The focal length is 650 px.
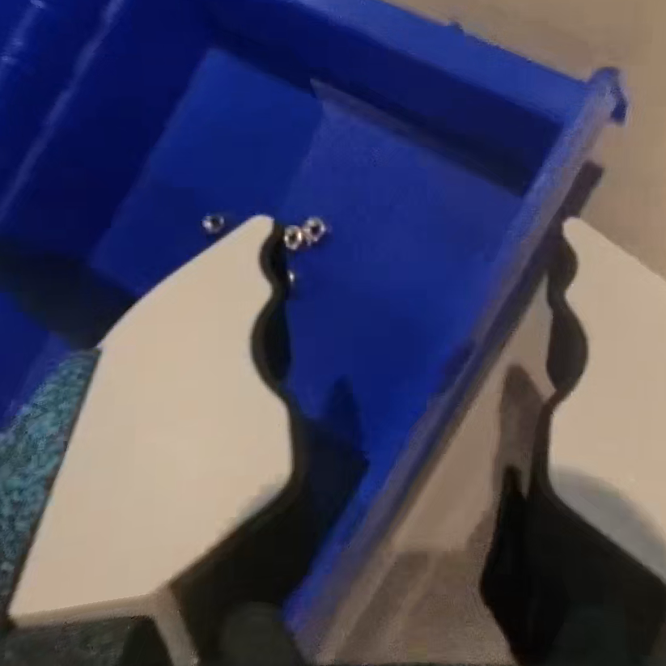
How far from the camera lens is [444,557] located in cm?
24.7

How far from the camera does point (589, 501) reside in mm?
70

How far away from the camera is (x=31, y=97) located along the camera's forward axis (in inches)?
10.35

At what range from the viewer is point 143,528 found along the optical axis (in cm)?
7.3

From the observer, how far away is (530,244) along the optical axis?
0.172 meters

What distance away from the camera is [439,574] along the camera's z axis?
9.74 inches

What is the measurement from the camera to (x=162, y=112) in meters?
0.307

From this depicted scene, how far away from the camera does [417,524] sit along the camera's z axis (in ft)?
0.827
